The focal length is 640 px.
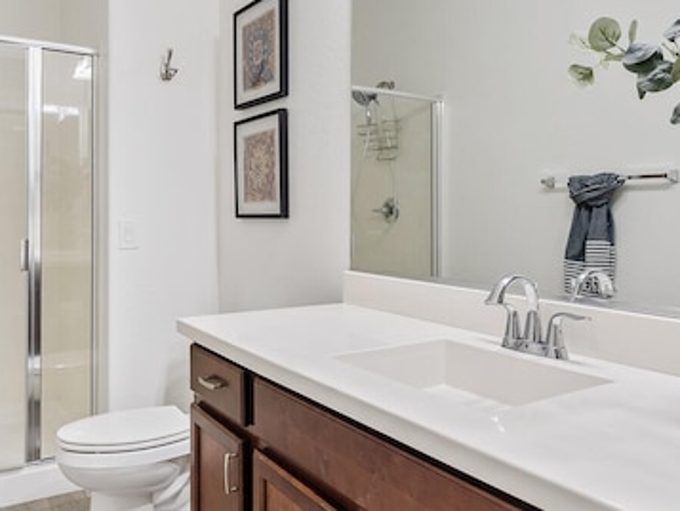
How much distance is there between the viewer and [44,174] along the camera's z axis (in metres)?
2.61

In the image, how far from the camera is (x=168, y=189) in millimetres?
2619

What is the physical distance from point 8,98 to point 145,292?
3.29ft

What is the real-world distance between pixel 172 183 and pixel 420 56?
4.34 ft

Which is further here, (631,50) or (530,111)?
(530,111)

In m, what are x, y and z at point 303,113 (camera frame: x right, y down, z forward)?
(-0.13, -0.49, 2.14)

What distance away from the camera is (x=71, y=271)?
8.79 ft

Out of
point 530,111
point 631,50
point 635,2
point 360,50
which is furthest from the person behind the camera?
point 360,50

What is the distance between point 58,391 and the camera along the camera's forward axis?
2.70m

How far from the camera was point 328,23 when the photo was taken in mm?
2000

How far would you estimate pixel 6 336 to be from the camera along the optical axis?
8.91 feet

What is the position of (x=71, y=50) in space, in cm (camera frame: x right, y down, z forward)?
(-114, -87, 258)

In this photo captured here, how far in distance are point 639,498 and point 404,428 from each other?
314mm

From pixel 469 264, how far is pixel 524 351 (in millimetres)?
342

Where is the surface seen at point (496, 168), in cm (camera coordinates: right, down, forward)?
(37, -21, 152)

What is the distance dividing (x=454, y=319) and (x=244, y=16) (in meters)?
1.53

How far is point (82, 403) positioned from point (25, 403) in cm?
23

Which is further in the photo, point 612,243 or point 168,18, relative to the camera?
point 168,18

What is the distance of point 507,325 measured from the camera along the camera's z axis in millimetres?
1365

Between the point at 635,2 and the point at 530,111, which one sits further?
the point at 530,111

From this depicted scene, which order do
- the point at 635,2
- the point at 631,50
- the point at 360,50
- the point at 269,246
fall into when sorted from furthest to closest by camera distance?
the point at 269,246 → the point at 360,50 → the point at 635,2 → the point at 631,50

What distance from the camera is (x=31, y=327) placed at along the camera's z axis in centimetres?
264

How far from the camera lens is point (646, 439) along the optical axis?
0.84m
